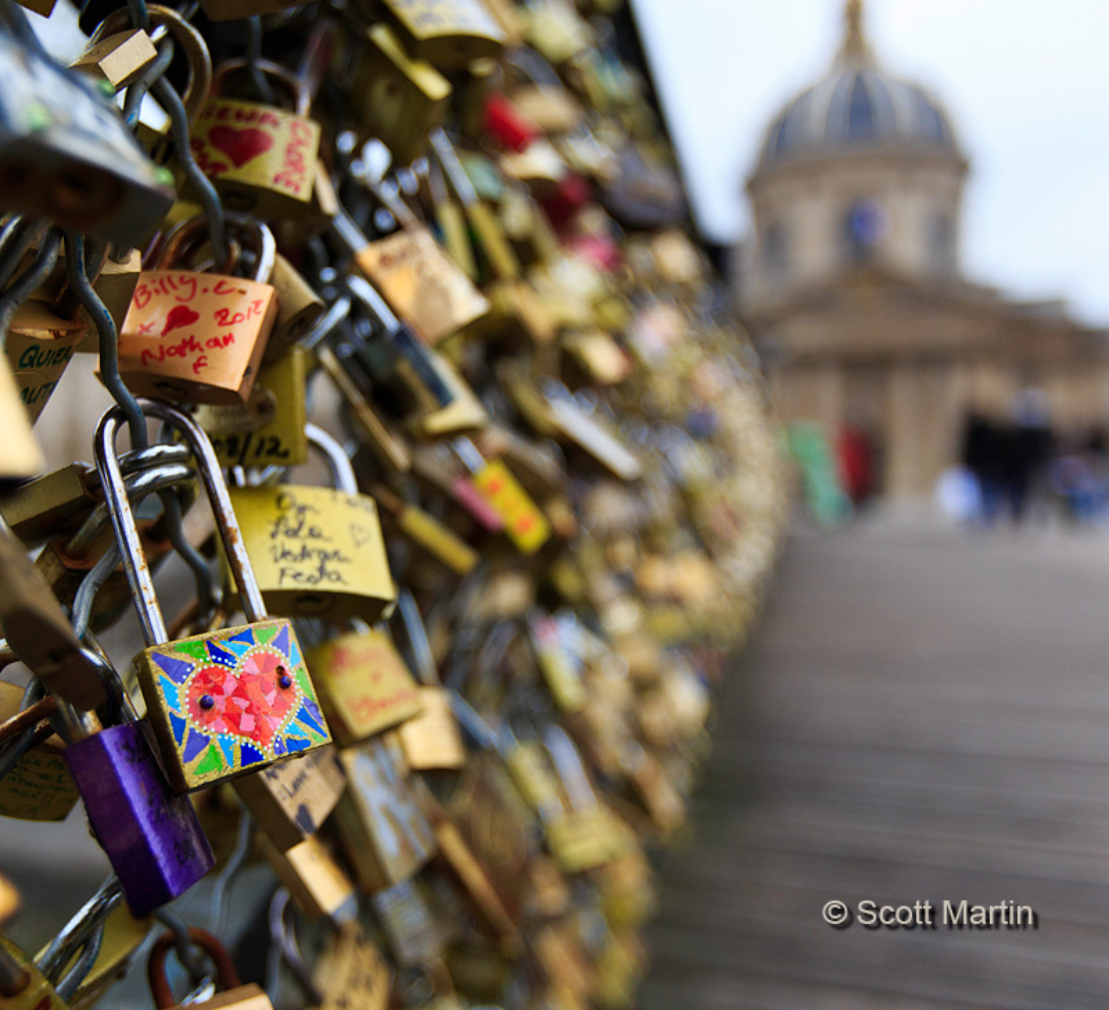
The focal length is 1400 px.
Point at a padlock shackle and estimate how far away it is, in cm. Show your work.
Location: (132, 527)
Edge pixels: (140, 400), (248, 619)
Span in pixels = √((248 - 140)² + (619 - 400)²) = 244 px
Actual span ≈ 5.4 cm
Depth = focal length · actual span / span in pixels = 1400 · 5.4 / 244 = 31.0 cm
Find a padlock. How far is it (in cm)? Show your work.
Location: (218, 668)
Edge pixels: (140, 401), (254, 767)
Span in pixels = √((254 - 140)² + (767 - 401)²) = 383 px
Actual span ≈ 8.0 cm
Depth = focal length · actual span / span in pixels = 1400 · 8.0 / 383 = 29.2 cm
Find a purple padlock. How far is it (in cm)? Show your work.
Location: (137, 816)
Edge pixels: (79, 723), (178, 895)
Span in pixels = √((178 - 79)² + (895 - 723)²) = 198 px
Actual span ≈ 3.8 cm
Depth = focal length · actual span / span in pixels = 1400 · 3.8 / 198 = 26.9 cm
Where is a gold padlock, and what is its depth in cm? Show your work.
Location: (318, 544)
Edge pixels: (283, 484), (366, 620)
Span in pixels = √((366 - 283)² + (620 - 484)²) = 159 px
Actual span ≈ 4.0 cm
Depth = focal length · actual span / span in pixels = 1400 · 4.0 / 159 = 35.2 cm
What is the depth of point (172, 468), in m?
0.32
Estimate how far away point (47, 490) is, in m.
0.31
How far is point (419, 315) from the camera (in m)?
0.43
